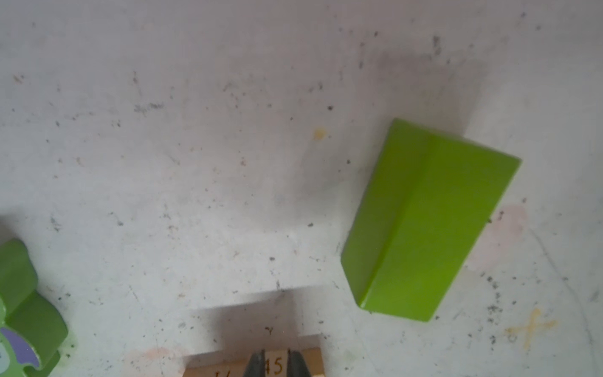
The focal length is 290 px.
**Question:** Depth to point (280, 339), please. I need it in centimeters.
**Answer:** 14.4 cm.

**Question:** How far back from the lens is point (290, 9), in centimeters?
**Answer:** 9.5 cm.

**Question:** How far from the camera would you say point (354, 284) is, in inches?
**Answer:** 4.3 in.

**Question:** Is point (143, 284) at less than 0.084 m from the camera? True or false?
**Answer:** False.

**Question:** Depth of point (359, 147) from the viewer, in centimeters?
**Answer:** 11.3 cm.

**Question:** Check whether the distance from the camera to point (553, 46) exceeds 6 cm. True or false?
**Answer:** True.

